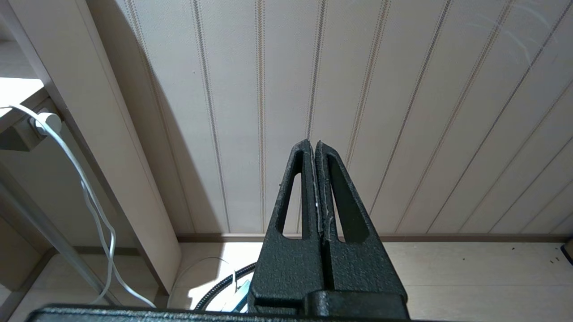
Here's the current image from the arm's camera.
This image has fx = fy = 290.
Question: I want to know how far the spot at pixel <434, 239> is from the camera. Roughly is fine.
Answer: Maybe 0.96 meters.

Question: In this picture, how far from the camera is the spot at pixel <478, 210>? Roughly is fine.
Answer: Estimated at 0.85 meters.

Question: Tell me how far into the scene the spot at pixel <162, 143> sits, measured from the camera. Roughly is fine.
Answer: Roughly 0.76 meters from the viewpoint.

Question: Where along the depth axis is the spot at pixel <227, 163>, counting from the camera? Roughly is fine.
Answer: I'd estimate 0.80 meters.

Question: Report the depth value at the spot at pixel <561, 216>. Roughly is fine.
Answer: 0.85 meters from the camera.

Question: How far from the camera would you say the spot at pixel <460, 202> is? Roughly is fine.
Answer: Its depth is about 0.83 meters.

